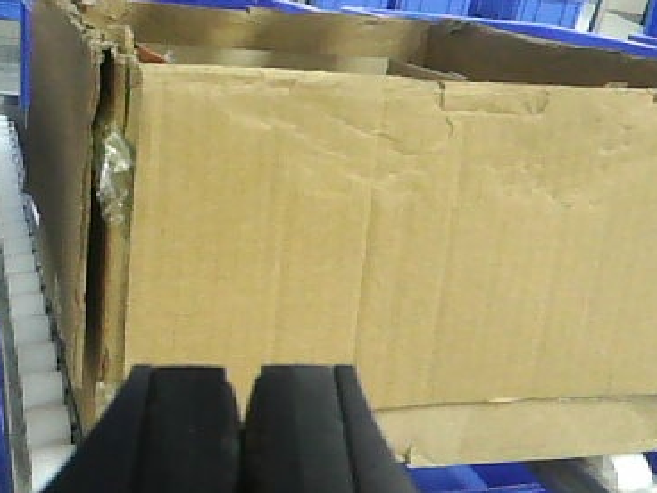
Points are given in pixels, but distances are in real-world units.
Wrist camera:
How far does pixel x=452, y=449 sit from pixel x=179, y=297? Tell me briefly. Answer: Roughly 0.171 m.
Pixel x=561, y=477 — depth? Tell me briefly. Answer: Somewhere near 0.512 m.
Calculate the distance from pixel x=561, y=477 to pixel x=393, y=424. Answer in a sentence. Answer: I'd say 0.134 m.
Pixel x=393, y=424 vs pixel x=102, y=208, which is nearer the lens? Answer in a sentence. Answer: Pixel x=102, y=208 is in front.
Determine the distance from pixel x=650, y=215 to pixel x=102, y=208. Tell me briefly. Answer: Looks like 0.262 m.
